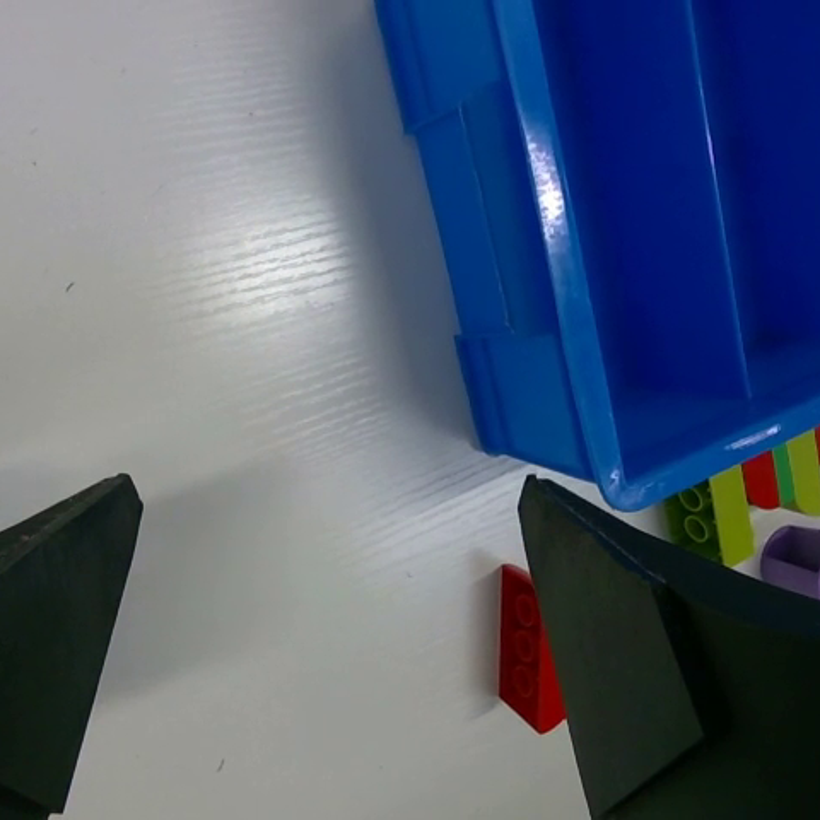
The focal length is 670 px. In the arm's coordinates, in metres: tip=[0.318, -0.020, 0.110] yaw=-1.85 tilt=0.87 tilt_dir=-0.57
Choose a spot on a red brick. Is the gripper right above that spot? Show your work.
Red brick: pixel (528, 646)
Where the gripper would land: (247, 447)
Gap right in the picture ≈ 0.115 m
Gap up in the picture ≈ -0.087 m
Picture right, in the arm's axes = (cos(yaw), sin(yaw)) = (cos(-1.85), sin(-1.85)) = (-0.276, -0.961)
Picture up, in the arm's axes = (-sin(yaw), cos(yaw)) = (0.961, -0.276)
Move = gap right × picture right + gap up × picture up = 0.115 × (-0.276, -0.961) + (-0.087) × (0.961, -0.276) = (-0.115, -0.087) m
Goal = tip + move = (0.318, -0.020) + (-0.115, -0.087) = (0.203, -0.107) m
Length of the move = √((-0.115)² + (-0.087)²) = 0.144 m
Lined up (within 0.02 m)? 0.144 ≥ 0.02, so no
